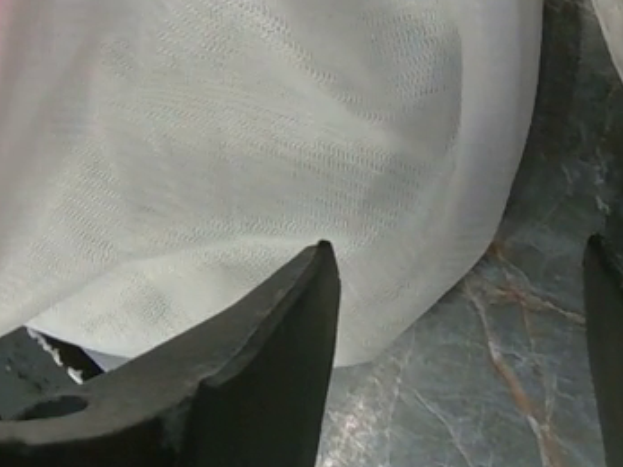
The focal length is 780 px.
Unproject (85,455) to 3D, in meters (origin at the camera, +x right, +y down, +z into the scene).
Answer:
(-0.014, 0.014, 0.054)

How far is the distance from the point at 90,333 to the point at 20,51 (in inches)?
3.18

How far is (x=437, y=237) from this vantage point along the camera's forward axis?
15.3 centimetres

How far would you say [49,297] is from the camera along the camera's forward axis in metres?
0.199

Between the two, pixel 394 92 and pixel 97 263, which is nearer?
pixel 394 92

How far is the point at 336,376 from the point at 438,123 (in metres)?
0.074

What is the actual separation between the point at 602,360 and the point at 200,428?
70 millimetres

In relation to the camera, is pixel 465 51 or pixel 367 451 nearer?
pixel 465 51

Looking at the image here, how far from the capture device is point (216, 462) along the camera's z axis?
79 mm

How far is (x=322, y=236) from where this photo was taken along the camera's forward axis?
16.8 centimetres

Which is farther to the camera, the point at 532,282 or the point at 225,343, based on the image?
the point at 532,282

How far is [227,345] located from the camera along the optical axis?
0.100 m

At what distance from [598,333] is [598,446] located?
0.045m

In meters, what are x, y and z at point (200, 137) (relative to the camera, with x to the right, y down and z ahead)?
(-0.022, -0.020, 0.164)

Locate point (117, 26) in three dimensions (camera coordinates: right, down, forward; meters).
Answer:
(-0.037, -0.041, 0.160)

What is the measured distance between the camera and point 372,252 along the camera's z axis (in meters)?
0.165

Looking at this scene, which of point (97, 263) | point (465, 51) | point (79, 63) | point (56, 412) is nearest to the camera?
point (56, 412)

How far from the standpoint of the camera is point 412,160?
0.153 metres

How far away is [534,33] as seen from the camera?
0.444ft

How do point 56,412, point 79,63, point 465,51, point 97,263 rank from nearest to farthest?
point 56,412
point 465,51
point 79,63
point 97,263

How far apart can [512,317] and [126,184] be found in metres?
0.086

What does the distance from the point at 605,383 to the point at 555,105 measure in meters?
0.057

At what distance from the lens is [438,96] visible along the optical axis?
5.71 inches
